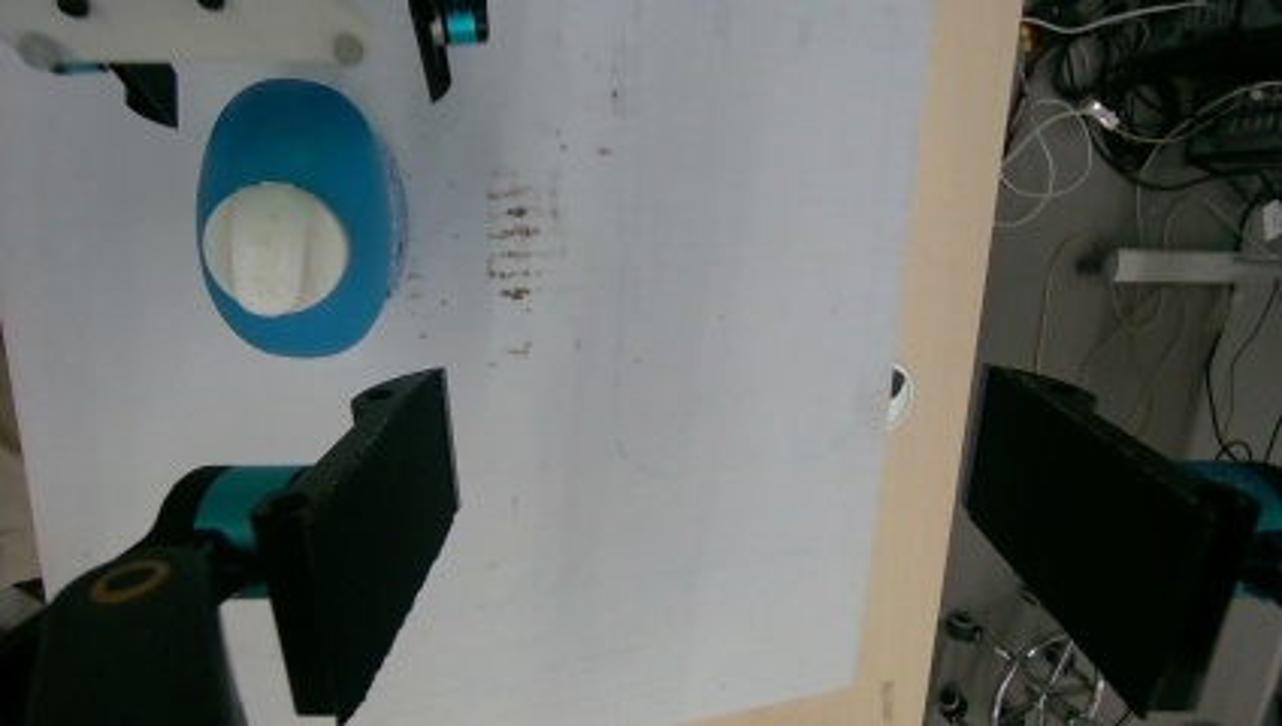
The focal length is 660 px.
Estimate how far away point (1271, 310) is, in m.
1.626
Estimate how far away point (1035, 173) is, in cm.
131.0
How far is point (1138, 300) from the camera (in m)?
1.480
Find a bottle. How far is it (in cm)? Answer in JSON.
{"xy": [303, 240], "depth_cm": 16.5}
